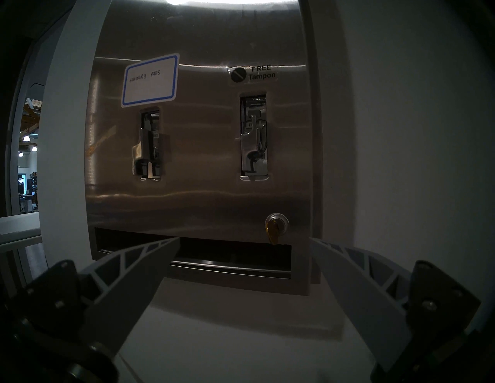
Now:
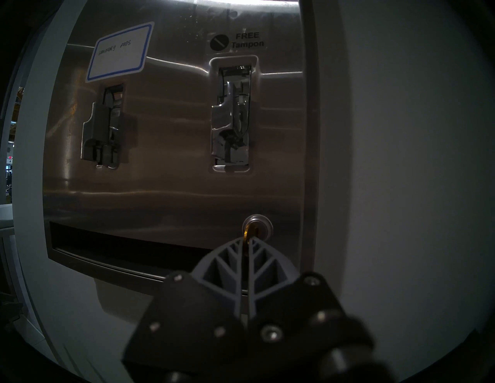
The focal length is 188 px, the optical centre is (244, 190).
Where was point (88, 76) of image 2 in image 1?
[123, 101]
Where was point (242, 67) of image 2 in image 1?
[259, 98]
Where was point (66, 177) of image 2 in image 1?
[111, 188]
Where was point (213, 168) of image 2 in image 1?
[240, 177]
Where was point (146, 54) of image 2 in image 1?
[176, 84]
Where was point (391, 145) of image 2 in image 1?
[381, 151]
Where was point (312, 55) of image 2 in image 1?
[314, 78]
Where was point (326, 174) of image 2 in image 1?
[328, 177]
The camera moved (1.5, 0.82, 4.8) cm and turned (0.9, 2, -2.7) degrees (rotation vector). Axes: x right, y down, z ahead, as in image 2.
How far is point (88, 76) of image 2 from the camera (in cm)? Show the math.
Match in image 1: (123, 101)
Lens distortion: too large to triangulate
Depth by eye ≈ 16.5 cm
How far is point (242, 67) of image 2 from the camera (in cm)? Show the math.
Match in image 1: (259, 98)
Lens distortion: too large to triangulate
Depth by eye ≈ 14.1 cm
